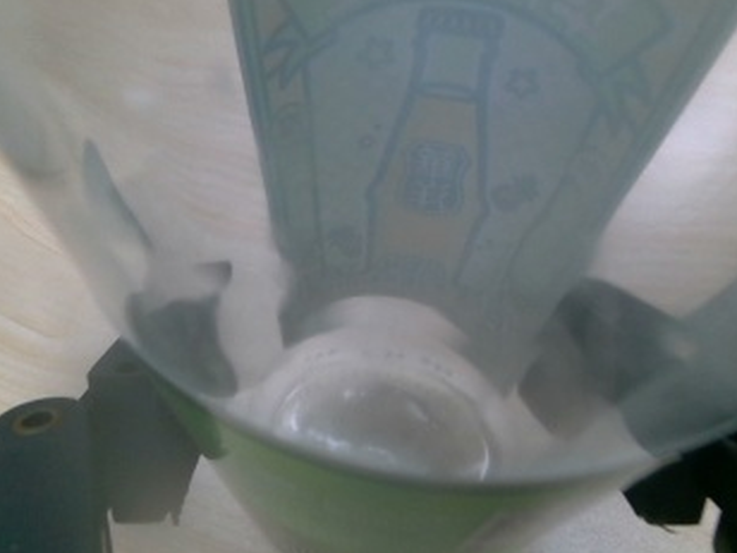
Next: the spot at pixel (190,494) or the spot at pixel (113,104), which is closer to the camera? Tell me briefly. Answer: The spot at pixel (190,494), it seems.
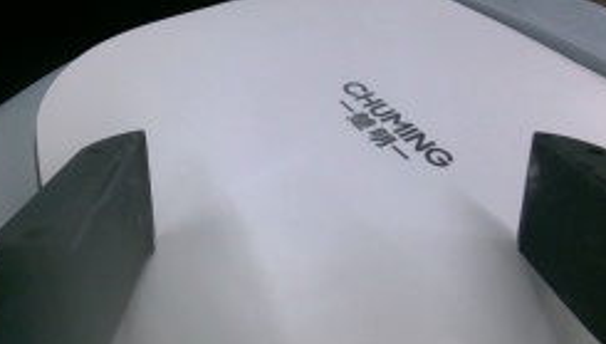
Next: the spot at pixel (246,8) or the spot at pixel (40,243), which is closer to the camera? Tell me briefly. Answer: The spot at pixel (40,243), it seems.
